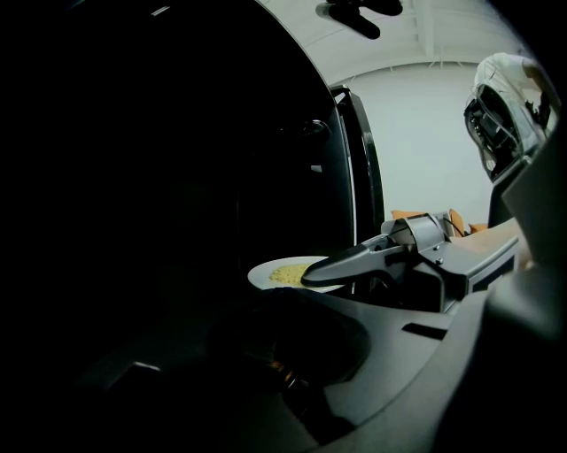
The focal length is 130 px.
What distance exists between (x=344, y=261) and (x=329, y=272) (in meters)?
0.019

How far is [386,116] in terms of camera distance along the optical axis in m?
1.035

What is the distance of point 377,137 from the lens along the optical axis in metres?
1.135

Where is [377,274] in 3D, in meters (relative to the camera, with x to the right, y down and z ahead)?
(0.103, 0.055, 0.125)

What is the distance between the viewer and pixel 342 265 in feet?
0.429

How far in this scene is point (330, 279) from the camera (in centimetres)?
13.2

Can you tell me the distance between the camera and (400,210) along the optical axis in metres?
1.060

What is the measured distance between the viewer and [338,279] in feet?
0.427

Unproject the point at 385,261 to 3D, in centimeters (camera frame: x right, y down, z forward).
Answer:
(11.1, 4.0, 12.4)

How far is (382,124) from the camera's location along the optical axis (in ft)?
3.545

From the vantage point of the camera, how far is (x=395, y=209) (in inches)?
42.75

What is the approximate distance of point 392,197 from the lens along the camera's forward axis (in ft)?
3.607

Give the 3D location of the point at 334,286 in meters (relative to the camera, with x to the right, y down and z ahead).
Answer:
(0.054, 0.067, 0.132)
